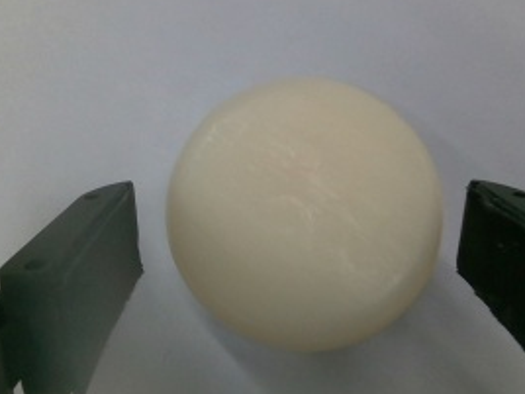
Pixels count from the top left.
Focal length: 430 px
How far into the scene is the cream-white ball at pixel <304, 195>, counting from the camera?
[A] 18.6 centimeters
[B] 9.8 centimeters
[B] 9.8 centimeters
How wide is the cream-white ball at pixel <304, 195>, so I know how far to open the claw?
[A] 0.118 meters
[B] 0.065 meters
[B] 0.065 meters
